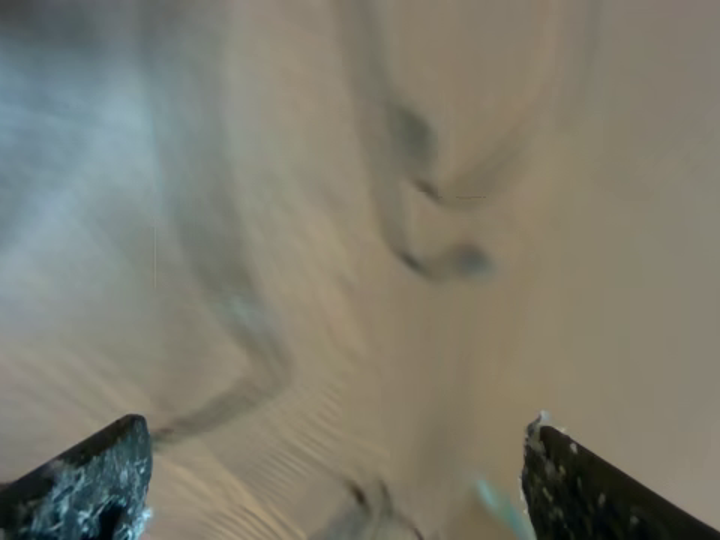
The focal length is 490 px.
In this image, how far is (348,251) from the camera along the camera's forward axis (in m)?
0.27

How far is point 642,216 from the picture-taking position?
0.43m

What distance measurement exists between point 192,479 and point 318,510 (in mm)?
216

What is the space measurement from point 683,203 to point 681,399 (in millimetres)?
258

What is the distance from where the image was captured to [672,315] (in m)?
0.48

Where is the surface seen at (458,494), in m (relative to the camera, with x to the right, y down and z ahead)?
(0.196, 0.449, 0.978)

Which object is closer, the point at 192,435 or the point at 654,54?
the point at 192,435

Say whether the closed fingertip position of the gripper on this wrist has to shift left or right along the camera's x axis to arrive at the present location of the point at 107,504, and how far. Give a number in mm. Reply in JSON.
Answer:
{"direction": "left", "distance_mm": 37}

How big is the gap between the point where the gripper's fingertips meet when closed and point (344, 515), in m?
0.48

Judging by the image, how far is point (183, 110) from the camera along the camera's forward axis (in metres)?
0.16

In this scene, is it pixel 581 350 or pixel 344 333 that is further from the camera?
pixel 581 350

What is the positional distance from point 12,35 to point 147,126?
42mm

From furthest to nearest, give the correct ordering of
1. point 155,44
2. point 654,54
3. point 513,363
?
point 513,363 → point 654,54 → point 155,44

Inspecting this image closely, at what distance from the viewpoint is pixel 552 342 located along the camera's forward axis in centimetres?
64.3

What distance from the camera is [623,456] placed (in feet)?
2.27

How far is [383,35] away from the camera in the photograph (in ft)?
0.66

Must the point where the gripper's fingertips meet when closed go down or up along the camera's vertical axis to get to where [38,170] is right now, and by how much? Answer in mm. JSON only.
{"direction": "up", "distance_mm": 62}

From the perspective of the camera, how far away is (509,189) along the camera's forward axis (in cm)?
37.8

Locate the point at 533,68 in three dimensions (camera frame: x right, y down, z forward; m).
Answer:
(0.108, -0.126, 0.305)

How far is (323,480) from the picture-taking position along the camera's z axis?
0.42 m

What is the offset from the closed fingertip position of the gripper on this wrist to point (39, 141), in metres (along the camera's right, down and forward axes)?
(-0.084, -0.069, 0.036)

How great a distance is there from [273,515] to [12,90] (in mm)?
357

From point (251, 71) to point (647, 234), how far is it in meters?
0.40

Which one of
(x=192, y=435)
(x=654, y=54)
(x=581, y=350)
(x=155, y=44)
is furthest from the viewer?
(x=581, y=350)

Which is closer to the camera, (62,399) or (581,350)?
(62,399)

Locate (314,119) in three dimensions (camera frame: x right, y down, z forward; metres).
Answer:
(-0.019, -0.062, 0.199)

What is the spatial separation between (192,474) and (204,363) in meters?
0.08
